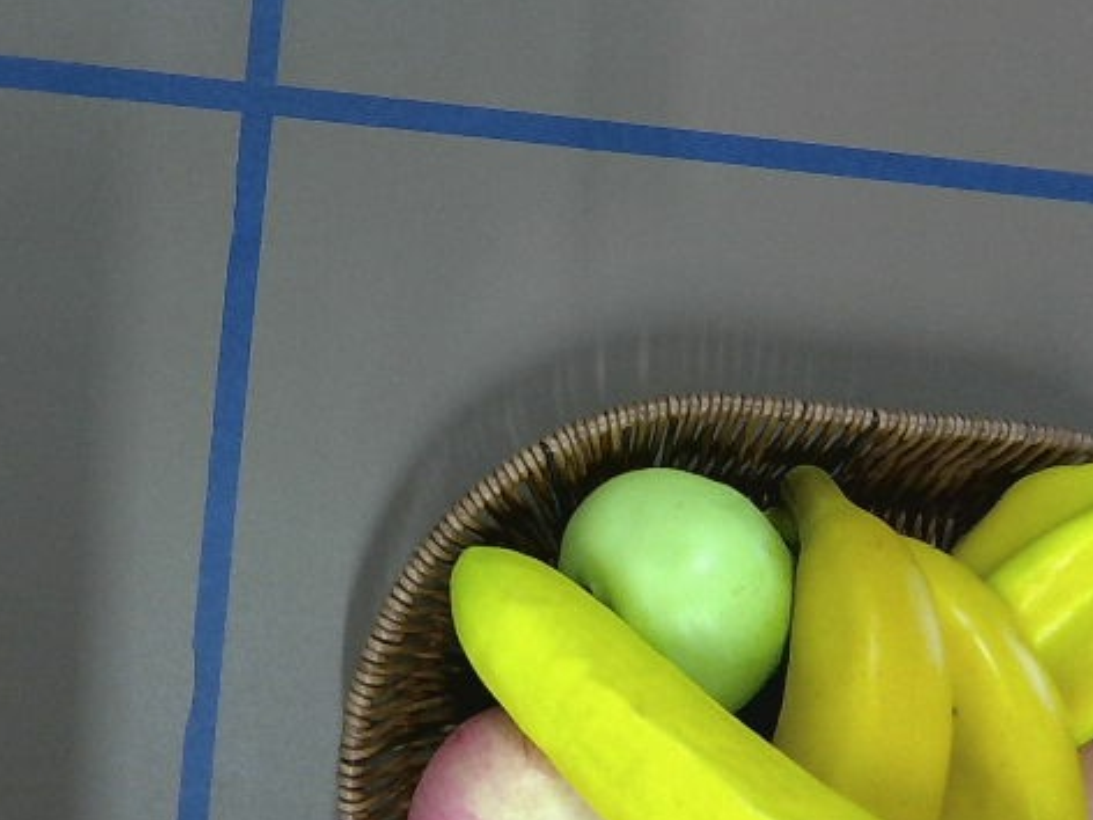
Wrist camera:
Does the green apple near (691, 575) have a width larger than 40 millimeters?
yes
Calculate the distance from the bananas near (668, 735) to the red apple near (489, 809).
Approximately 57 millimeters.
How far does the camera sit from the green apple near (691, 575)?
That's 295 millimeters.
